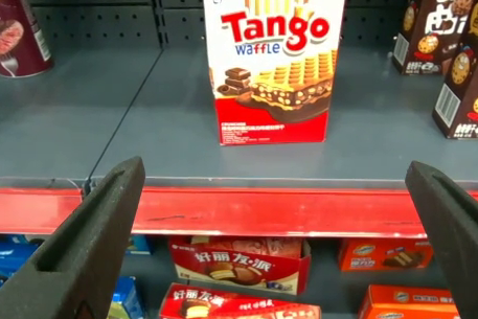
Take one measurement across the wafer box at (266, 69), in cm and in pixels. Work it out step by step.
True size ~ 10.9 cm
Opposite edges: (209, 69), (335, 69)
Size in the image = 335 - 209 = 126 px
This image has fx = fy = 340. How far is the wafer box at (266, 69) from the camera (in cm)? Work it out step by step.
Depth = focal length * true size / size in the image = 340 * 10.9 / 126 = 29.4 cm
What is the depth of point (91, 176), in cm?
29.8
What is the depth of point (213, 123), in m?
0.36
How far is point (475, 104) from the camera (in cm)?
30.4
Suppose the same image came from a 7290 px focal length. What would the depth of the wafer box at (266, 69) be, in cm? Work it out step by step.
Depth = focal length * true size / size in the image = 7290 * 10.9 / 126 = 630.6 cm
